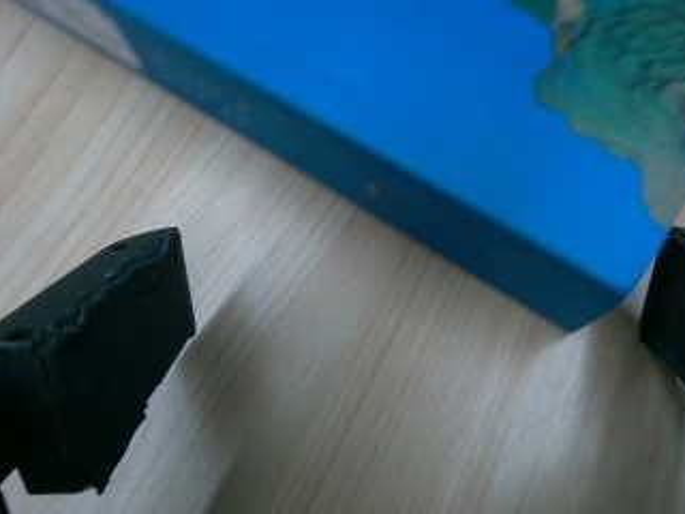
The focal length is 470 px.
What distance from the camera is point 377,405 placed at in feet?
0.305

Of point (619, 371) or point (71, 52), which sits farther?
point (71, 52)

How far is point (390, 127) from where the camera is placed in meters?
0.091

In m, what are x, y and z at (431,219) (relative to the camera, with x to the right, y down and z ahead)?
(0.019, -0.008, 0.095)

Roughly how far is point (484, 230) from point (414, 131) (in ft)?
0.077

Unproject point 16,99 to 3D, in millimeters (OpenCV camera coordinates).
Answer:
(-88, -43, 134)

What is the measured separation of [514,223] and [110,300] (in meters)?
0.065

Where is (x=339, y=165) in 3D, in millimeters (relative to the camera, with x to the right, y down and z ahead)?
(0, -20, 102)

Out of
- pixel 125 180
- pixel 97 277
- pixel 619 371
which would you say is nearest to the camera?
pixel 97 277

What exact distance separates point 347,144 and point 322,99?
0.036ft

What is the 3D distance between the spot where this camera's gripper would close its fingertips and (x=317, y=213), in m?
0.028

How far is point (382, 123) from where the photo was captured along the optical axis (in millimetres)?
91

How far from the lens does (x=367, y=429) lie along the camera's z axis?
92 mm

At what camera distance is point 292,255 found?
10.7 cm

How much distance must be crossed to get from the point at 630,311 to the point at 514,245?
3.6 centimetres

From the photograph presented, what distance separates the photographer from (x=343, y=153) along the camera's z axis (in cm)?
9.7

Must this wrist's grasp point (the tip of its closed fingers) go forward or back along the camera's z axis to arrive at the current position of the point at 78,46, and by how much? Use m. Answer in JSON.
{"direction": "forward", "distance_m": 0.030}

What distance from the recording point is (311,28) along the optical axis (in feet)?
0.334

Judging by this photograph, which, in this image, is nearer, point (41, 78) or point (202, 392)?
point (202, 392)

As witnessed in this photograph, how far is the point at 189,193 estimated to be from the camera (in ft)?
0.384

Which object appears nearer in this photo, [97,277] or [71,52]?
[97,277]

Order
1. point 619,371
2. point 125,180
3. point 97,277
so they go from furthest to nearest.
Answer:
1. point 125,180
2. point 619,371
3. point 97,277

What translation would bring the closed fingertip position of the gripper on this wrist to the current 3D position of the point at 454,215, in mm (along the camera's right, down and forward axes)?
(2, -10, -22)

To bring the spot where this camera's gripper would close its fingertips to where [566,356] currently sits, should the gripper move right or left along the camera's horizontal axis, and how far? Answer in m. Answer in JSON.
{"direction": "right", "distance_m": 0.027}

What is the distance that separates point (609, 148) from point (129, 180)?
10.9 centimetres

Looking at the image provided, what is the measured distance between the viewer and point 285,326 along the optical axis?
0.101 m

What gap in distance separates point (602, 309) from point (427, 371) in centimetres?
3.6
